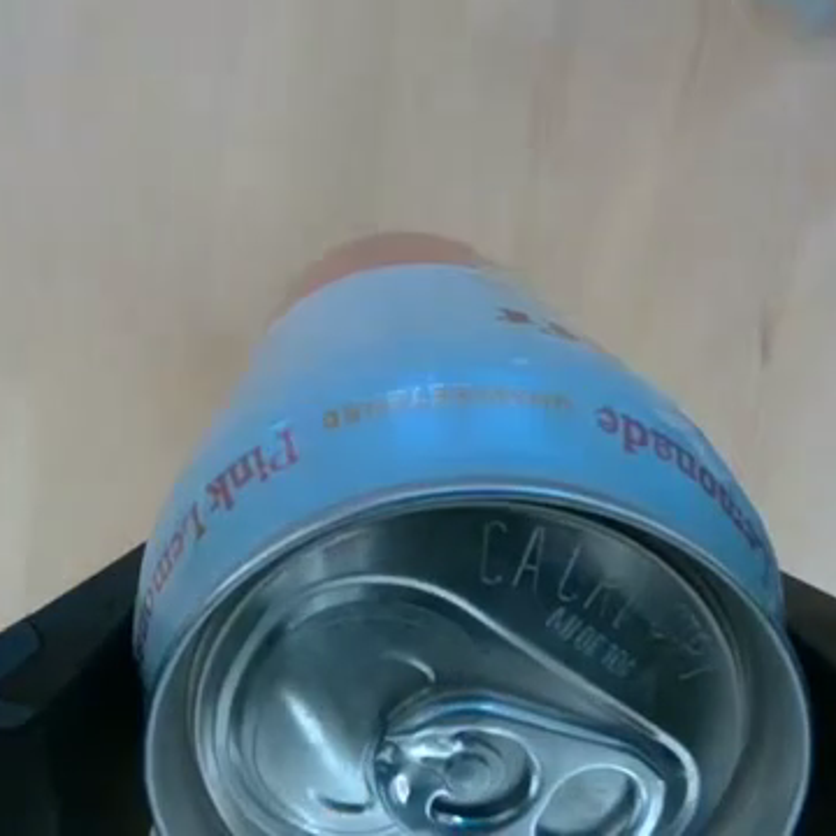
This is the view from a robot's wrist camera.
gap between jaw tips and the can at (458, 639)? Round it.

About 4 cm.

